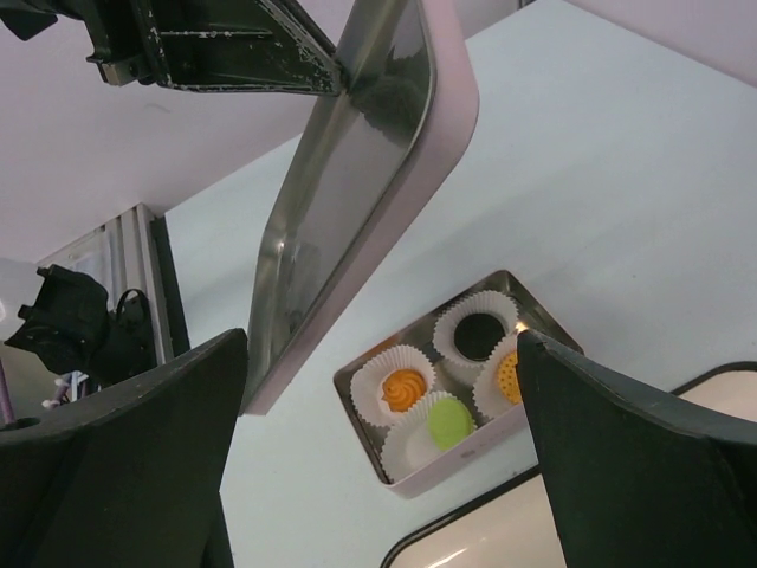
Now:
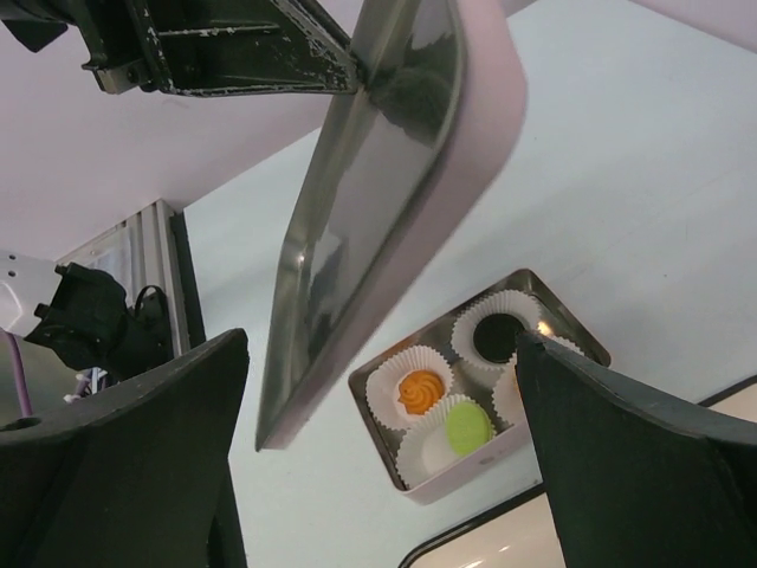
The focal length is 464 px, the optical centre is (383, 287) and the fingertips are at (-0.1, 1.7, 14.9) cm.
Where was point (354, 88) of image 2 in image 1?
[337, 91]
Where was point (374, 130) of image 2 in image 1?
[354, 129]
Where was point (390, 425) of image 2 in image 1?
[375, 422]
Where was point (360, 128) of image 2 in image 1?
[341, 128]
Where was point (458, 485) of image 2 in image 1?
[441, 479]
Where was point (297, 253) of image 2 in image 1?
[277, 240]
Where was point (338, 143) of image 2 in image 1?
[320, 142]
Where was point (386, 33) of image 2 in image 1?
[367, 45]
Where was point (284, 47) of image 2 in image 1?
[276, 52]
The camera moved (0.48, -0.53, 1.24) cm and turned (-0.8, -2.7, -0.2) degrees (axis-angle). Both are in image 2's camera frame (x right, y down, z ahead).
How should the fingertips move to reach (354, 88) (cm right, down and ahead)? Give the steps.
In image 1: (337, 91)
Lens distortion: small
Corrected for the turn = (337, 91) rotated by (0.8, 2.7, 0.2) degrees = (359, 84)
Disparity in x = 359 - 354 = 5 px, too small to triangulate
Estimated depth ~ 18.1 cm
Right of the camera = (x - centre x) * depth / focal length = (354 - 383) * 18.1 / 464 = -1.1 cm
Down from the camera = (y - centre y) * depth / focal length = (88 - 287) * 18.1 / 464 = -7.8 cm
Offset = (right, down, depth) - fingertips = (-1.1, -7.8, 18.1) - (-0.1, 1.7, 14.9) = (-1.0, -9.5, 3.2) cm
Between the fingers? no
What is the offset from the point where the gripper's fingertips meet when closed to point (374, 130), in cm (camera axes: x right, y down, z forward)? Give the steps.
In image 1: (354, 129)
Lens distortion: small
Corrected for the turn = (354, 129) rotated by (0.8, 2.7, 0.2) degrees = (376, 122)
Disparity in y = 122 - 130 = -8 px, too small to triangulate
Estimated depth ~ 16.4 cm
Right of the camera = (x - centre x) * depth / focal length = (374 - 383) * 16.4 / 464 = -0.3 cm
Down from the camera = (y - centre y) * depth / focal length = (130 - 287) * 16.4 / 464 = -5.5 cm
Offset = (right, down, depth) - fingertips = (-0.3, -5.5, 16.4) - (-0.1, 1.7, 14.9) = (-0.2, -7.2, 1.5) cm
Between the fingers? no
